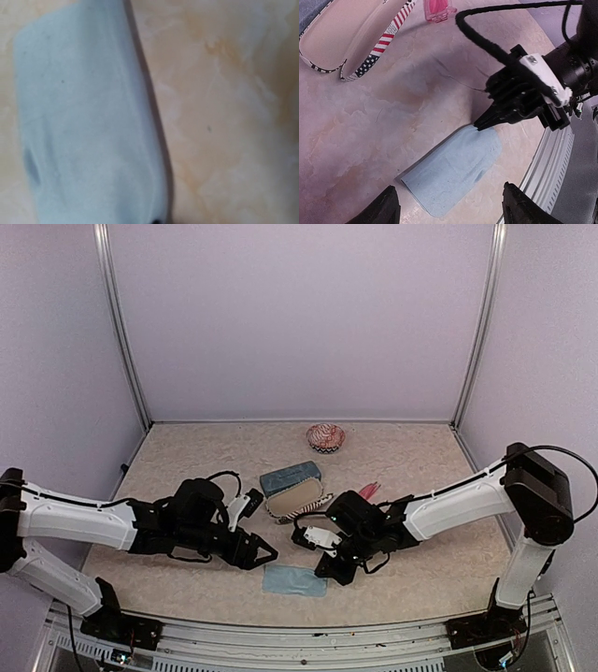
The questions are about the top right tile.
Depth-wise, along the approach, the light blue soft pouch located at [453, 172] lies in front of the fingers by 0.07 m.
